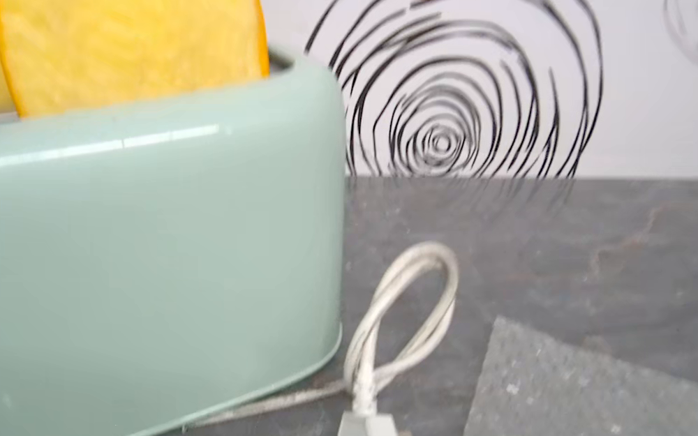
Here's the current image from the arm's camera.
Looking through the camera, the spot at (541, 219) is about 0.444 m away.
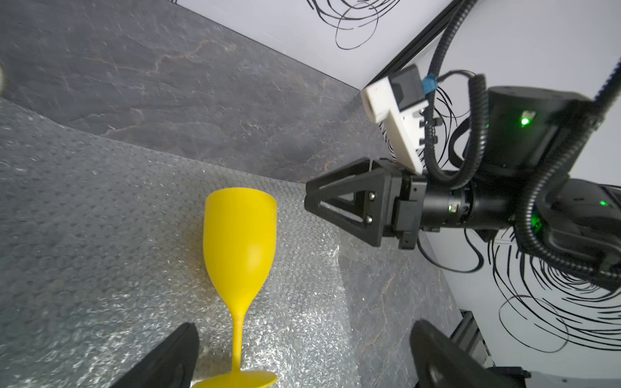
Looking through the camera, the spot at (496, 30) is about 0.583 m away.
